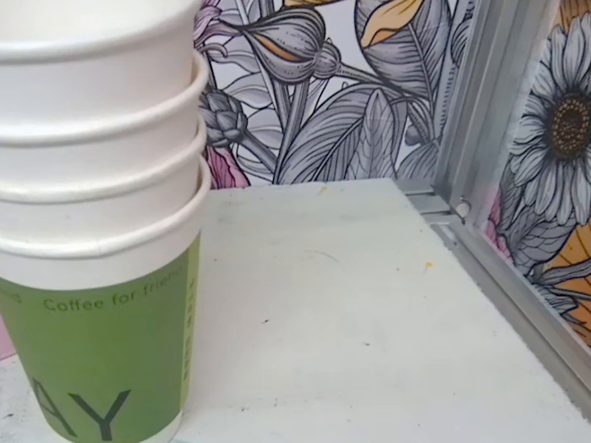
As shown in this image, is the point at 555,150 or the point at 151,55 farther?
the point at 555,150

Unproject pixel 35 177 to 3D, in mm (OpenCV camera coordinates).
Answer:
(-70, -11, 152)

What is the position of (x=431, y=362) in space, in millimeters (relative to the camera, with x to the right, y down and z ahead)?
(70, 70, 299)

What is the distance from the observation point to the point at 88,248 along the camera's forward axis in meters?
0.163

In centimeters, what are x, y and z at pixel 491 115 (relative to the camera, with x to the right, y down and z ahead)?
(14.3, -6.7, 48.0)

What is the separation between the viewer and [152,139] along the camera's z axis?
164 mm

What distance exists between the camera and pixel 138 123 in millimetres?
156

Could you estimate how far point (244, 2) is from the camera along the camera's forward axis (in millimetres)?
424

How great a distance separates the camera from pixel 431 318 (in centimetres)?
33.0

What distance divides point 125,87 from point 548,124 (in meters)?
0.368

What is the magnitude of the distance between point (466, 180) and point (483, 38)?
9.6 cm

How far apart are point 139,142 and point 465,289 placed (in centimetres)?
25.1

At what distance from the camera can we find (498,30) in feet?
1.513

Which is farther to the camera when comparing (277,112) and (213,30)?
(277,112)

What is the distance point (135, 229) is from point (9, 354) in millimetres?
154

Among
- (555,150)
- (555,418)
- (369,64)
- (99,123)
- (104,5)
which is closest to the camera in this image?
(99,123)

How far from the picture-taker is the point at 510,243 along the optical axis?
484 mm

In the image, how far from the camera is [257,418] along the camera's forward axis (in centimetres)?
25.3

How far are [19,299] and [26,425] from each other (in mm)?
93

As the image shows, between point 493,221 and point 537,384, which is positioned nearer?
point 537,384

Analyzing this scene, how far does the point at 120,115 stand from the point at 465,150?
1.244 ft

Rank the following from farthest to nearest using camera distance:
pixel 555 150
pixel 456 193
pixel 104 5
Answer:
pixel 456 193
pixel 555 150
pixel 104 5

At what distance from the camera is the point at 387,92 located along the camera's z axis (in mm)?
483
